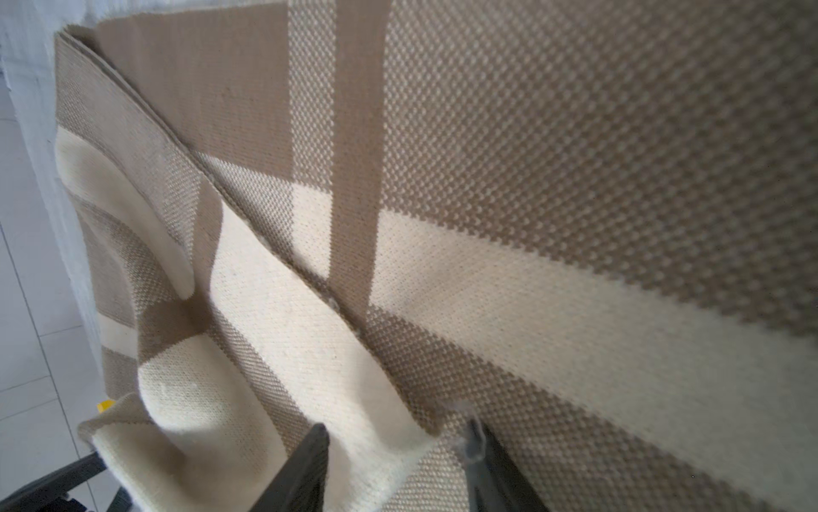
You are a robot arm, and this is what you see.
Say how the jaws should travel, in their own frame, to arrive at the cloth at (421, 214).
A. right by 1 cm, then down by 6 cm, then forward by 1 cm
B. right by 1 cm, then up by 6 cm, then forward by 1 cm

B

